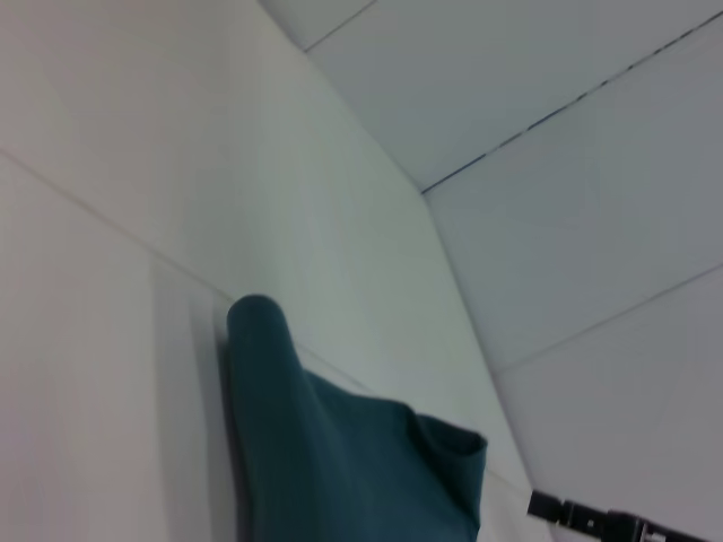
Now determine: the surface at (x=588, y=475) or the surface at (x=312, y=342), which is farther from the camera? Answer: surface at (x=588, y=475)
How much is the distance from the surface at (x=688, y=160) to the surface at (x=160, y=414)? I need it in millimetres. Number only. Answer: 944
How far is the surface at (x=486, y=359) beyond the surface at (x=375, y=339) as seen from the camera? I need it in millimetres. Number only. Answer: 401
what depth is the surface at (x=160, y=414) at
I need it in millimetres. Number only. Answer: 347
Along the viewing direction, how far away is the surface at (x=705, y=175)? I need it in millimetres. Number only. Answer: 1016
Find the depth of the surface at (x=688, y=160). I need it in millimetres. Number only. Answer: 1039
